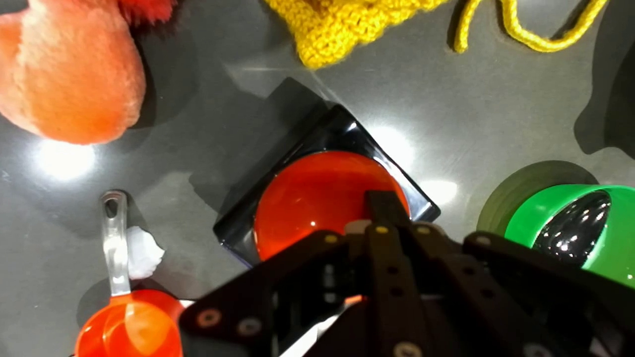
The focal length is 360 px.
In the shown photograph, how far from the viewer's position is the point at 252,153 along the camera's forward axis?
280mm

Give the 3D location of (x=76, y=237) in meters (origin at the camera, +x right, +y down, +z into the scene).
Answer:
(-0.189, 0.045, 0.284)

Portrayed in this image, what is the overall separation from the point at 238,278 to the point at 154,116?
8.10 inches

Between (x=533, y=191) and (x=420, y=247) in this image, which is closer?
(x=420, y=247)

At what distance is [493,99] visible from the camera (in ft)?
0.95

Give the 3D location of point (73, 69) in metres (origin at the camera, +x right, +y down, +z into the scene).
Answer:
(-0.129, -0.058, 0.191)

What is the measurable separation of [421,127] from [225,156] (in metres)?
0.15

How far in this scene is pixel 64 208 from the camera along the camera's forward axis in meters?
0.28

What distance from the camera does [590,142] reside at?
307mm

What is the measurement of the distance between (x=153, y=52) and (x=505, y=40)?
0.26 meters

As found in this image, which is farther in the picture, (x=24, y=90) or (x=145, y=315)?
(x=145, y=315)

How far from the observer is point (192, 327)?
0.268 feet

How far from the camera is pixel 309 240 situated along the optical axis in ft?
0.39

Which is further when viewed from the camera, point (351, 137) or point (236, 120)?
point (236, 120)

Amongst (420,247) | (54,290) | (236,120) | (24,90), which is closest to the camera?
(420,247)

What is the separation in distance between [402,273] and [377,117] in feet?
0.66

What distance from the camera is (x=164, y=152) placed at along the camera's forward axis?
27.3 centimetres

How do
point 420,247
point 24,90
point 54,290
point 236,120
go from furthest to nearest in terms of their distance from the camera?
point 54,290 > point 236,120 > point 24,90 > point 420,247

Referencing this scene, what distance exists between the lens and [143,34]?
25.1 cm

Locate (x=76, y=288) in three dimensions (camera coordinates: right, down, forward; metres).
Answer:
(-0.196, 0.088, 0.295)

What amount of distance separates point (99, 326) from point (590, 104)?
42.4 centimetres

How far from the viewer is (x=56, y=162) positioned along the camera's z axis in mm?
267

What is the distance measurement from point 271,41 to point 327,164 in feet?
0.40
